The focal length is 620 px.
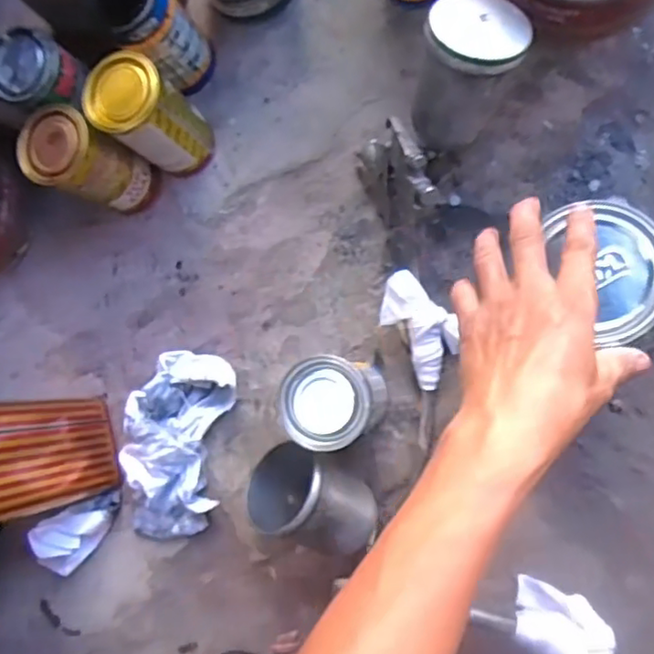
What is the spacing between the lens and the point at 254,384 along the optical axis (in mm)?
639

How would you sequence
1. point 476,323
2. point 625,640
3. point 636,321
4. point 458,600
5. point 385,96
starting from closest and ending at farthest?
point 458,600
point 476,323
point 636,321
point 625,640
point 385,96

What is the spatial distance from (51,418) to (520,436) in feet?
1.554

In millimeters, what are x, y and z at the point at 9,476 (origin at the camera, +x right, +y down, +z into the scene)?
(-286, 135, 560)

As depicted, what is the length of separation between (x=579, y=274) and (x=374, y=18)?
419mm

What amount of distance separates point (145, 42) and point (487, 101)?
1.094 ft

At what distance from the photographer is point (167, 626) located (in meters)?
0.640

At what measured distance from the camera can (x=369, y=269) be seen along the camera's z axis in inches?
24.77

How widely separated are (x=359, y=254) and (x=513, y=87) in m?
0.223

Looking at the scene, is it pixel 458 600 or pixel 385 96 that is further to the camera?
pixel 385 96

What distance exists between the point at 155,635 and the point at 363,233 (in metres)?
0.469

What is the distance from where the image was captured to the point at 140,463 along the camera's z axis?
2.067 feet

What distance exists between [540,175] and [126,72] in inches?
15.66

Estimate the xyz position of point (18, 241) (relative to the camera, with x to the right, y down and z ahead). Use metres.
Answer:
(-0.364, -0.101, 0.733)

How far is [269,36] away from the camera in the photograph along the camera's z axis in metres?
0.680

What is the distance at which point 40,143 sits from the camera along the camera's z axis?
0.584 metres

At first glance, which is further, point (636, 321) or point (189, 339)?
point (189, 339)

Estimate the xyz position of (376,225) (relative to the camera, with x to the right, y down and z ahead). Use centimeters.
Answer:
(5.0, -10.3, 62.8)

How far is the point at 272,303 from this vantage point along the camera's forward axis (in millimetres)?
648

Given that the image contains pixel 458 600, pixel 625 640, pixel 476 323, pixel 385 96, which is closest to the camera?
pixel 458 600

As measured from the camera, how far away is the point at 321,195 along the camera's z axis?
0.646m

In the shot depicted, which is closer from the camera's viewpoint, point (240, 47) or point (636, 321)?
point (636, 321)

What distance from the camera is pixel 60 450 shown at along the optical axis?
641 millimetres
